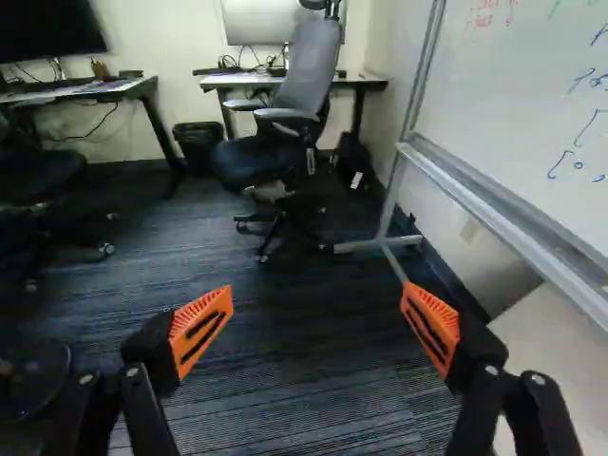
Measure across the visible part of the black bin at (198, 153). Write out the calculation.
Physical size ≈ 44.4 cm
Edges: (198, 122), (198, 176)
Apparent size = 176 − 122 = 54 px
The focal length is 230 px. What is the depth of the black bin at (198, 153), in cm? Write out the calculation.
Distance = focal length × physical size ÷ apparent size = 230 × 44.4 ÷ 54 = 189.1 cm
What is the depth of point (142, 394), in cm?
9.3
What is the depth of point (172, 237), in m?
1.435
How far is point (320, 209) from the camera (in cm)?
162.6
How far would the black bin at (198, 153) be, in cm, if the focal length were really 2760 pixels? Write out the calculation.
Distance = focal length × physical size ÷ apparent size = 2760 × 44.4 ÷ 54 = 2269.3 cm
